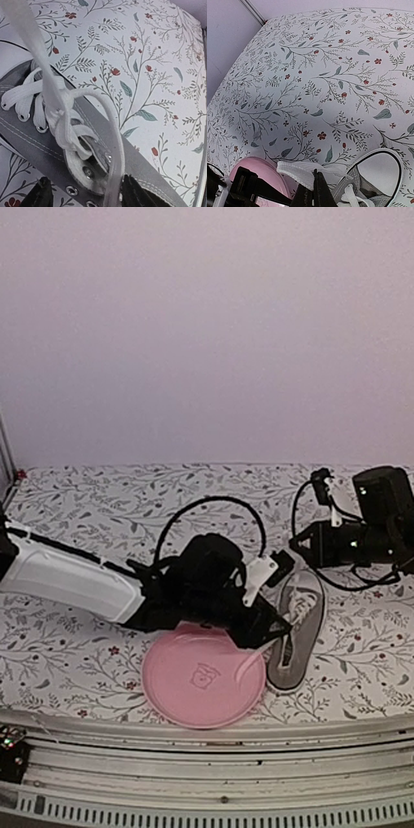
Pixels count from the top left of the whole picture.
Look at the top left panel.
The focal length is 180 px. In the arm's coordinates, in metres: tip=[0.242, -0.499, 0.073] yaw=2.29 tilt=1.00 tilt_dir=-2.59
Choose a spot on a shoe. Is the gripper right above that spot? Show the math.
Shoe: pixel (25, 128)
Spot straight below the gripper: (84, 185)
Gap right in the picture: about -0.040 m
Gap up in the picture: about 0.038 m
Picture right, in the arm's axes = (cos(yaw), sin(yaw)) = (cos(2.29), sin(2.29)) = (-0.659, 0.752)
Picture up, in the arm's axes = (-sin(yaw), cos(yaw)) = (-0.752, -0.659)
Move = gap right * picture right + gap up * picture up = -0.040 * (-0.659, 0.752) + 0.038 * (-0.752, -0.659) = (-0.002, -0.055) m
Goal = tip + move = (0.242, -0.499) + (-0.002, -0.055) = (0.240, -0.554) m
Distance to move = sqrt((-0.002)^2 + (-0.055)^2) = 0.055 m
Lined up (within 0.02 m)? 0.055 >= 0.02, so no
